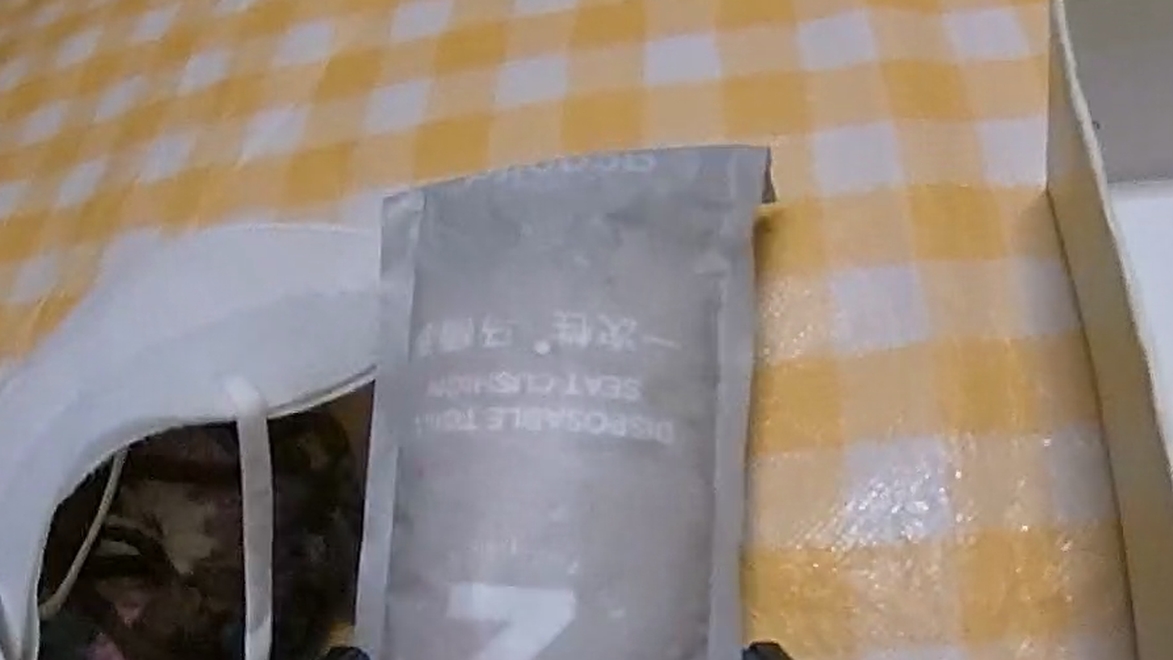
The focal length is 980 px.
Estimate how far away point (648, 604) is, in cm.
15.4
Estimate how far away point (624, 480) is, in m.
0.161
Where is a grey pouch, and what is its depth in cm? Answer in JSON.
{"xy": [551, 629], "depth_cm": 15.1}
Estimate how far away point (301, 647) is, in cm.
17.0
